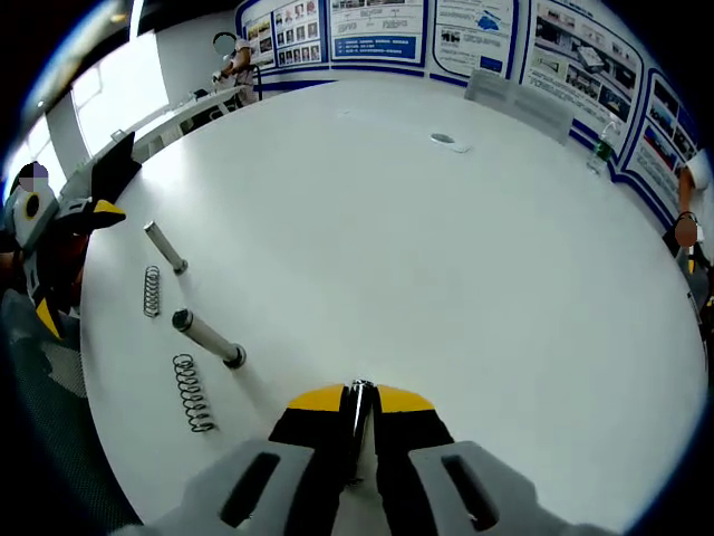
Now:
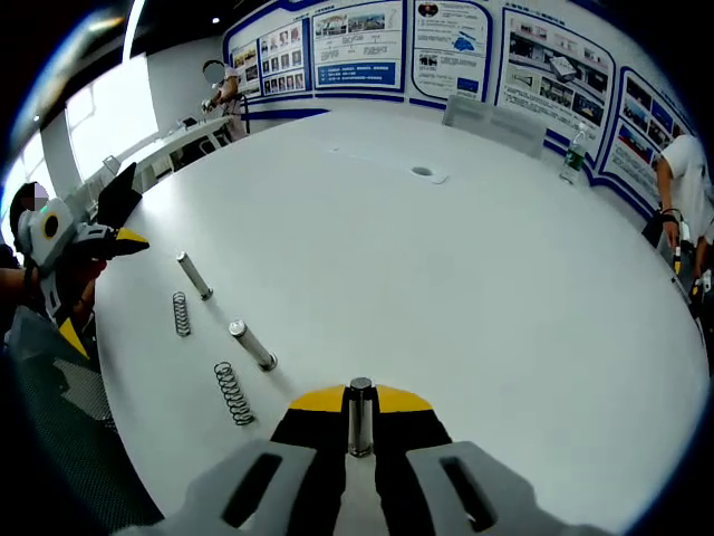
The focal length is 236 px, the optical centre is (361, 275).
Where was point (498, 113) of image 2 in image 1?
[522, 94]
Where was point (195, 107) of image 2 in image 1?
[207, 79]
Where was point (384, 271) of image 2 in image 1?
[389, 248]
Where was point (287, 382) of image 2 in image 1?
[256, 381]
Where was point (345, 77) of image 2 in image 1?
[363, 50]
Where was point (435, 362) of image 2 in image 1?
[446, 374]
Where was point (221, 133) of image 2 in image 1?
[232, 103]
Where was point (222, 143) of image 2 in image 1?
[231, 112]
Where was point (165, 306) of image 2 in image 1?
[137, 282]
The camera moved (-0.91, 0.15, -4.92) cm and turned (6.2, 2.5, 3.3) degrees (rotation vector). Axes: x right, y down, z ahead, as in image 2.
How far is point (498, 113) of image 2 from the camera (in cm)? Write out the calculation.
Same point in image 1: (522, 94)
Lens distortion: too large to triangulate
Estimated depth ≈ 63.1 cm
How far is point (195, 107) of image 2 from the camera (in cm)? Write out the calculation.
Same point in image 1: (207, 79)
Lens distortion: too large to triangulate
Estimated depth ≈ 251.7 cm
